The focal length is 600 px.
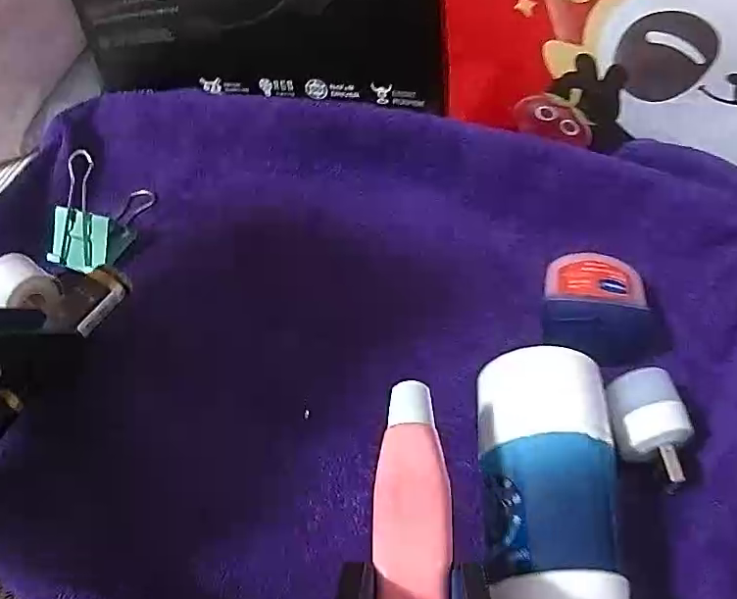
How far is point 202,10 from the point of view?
275mm

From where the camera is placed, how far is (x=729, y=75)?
18.6 cm

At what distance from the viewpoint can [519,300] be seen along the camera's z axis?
20.8 cm

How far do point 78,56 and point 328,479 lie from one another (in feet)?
1.03

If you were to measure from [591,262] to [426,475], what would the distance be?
0.11 metres

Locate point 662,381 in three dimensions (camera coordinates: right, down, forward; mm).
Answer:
(84, 21, 157)

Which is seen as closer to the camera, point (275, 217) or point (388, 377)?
point (388, 377)

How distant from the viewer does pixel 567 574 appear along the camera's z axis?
116 mm

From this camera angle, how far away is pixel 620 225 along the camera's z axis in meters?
0.21

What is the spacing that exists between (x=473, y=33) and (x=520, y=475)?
0.18 meters

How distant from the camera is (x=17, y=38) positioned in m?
0.29

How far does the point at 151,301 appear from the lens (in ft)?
0.77

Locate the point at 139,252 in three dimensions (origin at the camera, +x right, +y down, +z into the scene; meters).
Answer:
(-0.101, -0.024, 0.255)

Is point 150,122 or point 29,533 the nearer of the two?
point 29,533

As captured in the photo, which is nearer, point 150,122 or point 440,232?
point 440,232

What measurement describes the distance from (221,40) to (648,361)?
0.822ft

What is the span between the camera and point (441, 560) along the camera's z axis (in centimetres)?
10.9
